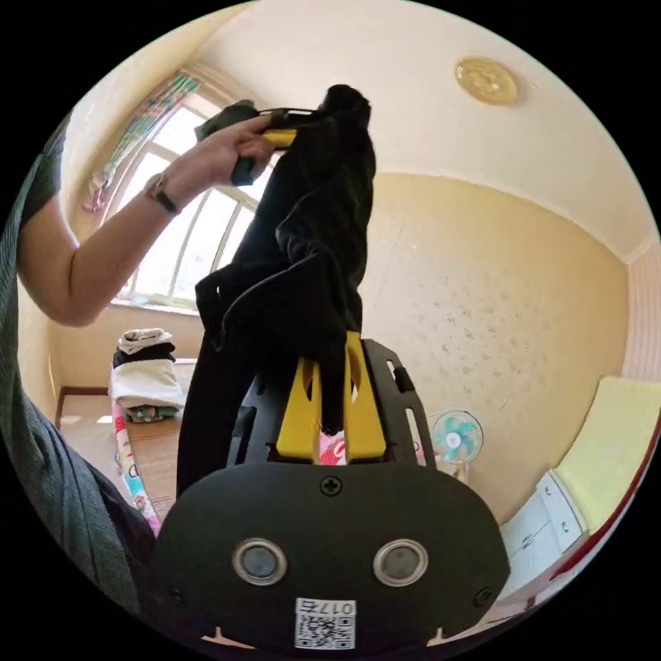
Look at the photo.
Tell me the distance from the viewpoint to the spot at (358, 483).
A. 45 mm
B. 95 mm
A. 45 mm
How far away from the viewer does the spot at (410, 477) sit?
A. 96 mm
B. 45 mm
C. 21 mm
B. 45 mm
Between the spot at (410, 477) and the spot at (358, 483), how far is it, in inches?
0.6 in.
